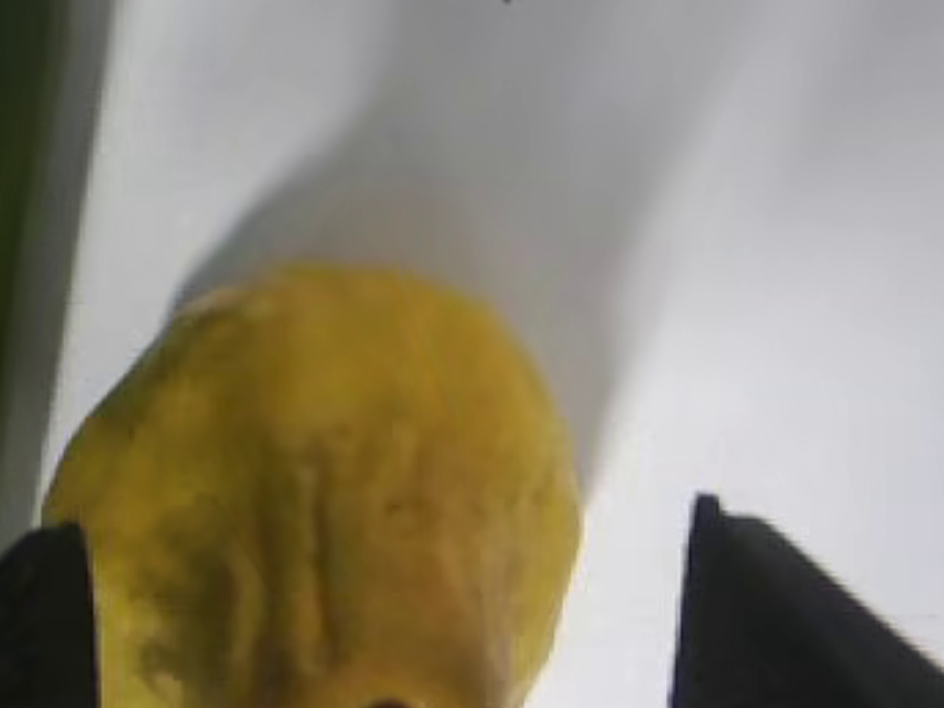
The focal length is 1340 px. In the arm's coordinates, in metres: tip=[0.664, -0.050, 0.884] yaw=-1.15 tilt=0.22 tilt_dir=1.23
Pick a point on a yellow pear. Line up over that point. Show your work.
Yellow pear: pixel (322, 498)
Going straight down, the gripper lands at: (430, 458)
Error right in the image: about -0.012 m
Error up in the image: about -0.002 m
Image right, in the arm's axes = (cos(yaw), sin(yaw)) = (cos(-1.15), sin(-1.15)) = (0.408, -0.913)
Image up, in the arm's axes = (-sin(yaw), cos(yaw)) = (0.913, 0.408)
Move = error right * image right + error up * image up = -0.012 * (0.408, -0.913) + (-0.002) * (0.913, 0.408) = (-0.007, 0.010) m
New position = tip + move = (0.664, -0.050) + (-0.007, 0.010) = (0.657, -0.040) m
Length of the move = sqrt((-0.007)^2 + 0.010^2) = 0.012 m
Lined up before moving (within 0.02 m)? 0.012 < 0.02, so yes
